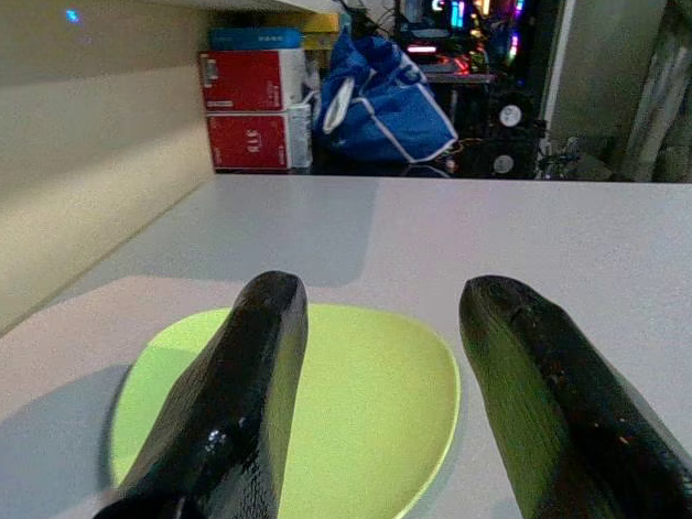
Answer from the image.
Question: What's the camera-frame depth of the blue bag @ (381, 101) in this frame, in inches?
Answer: 32.7

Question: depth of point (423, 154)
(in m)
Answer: 0.858

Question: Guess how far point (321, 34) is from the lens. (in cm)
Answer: 86.9

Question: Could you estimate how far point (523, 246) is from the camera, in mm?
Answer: 500

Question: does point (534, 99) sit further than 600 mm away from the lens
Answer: Yep

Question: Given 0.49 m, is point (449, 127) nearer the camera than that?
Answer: Nope

